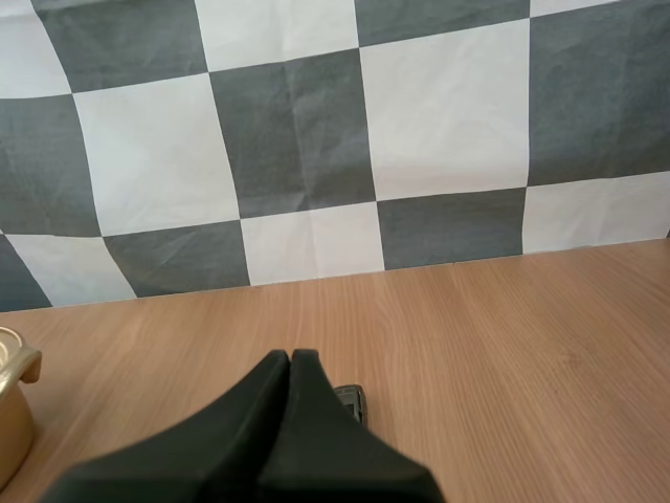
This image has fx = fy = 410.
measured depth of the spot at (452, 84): 0.391 meters
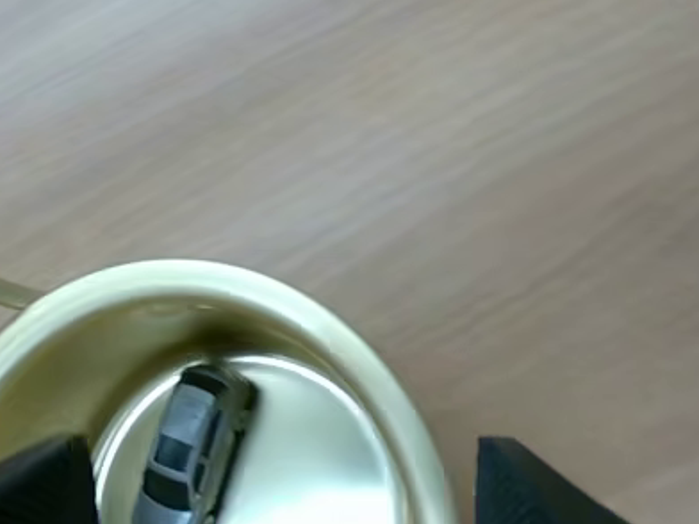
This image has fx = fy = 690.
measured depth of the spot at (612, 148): 0.247 meters
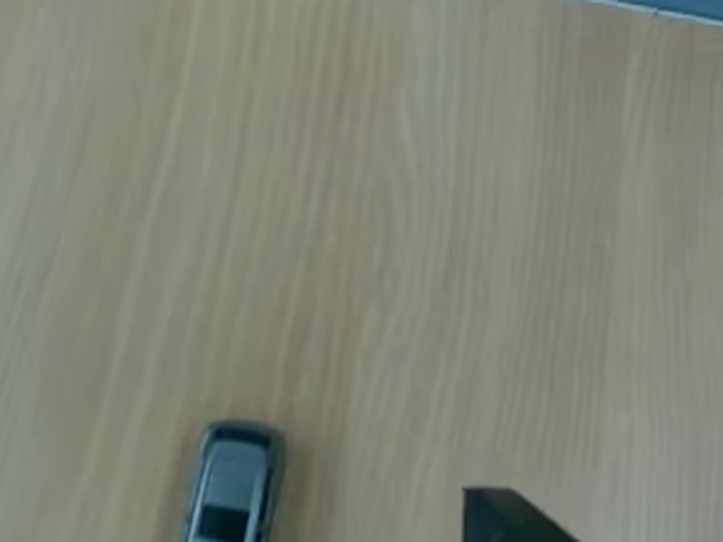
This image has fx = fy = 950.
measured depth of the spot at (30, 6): 0.332 meters
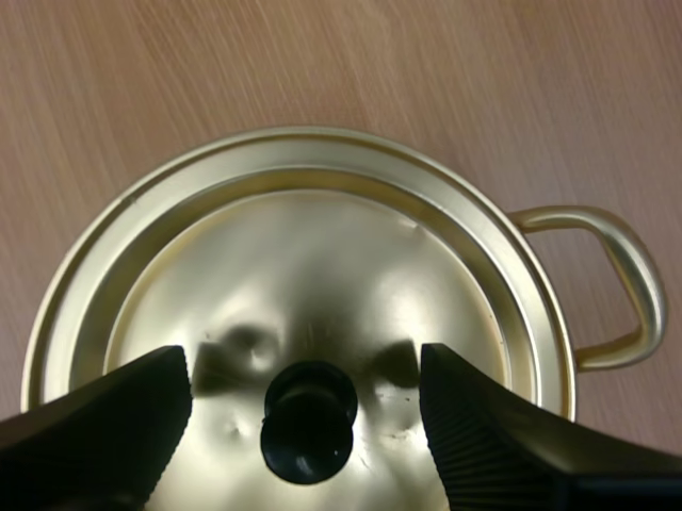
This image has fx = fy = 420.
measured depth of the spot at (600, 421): 0.206 meters
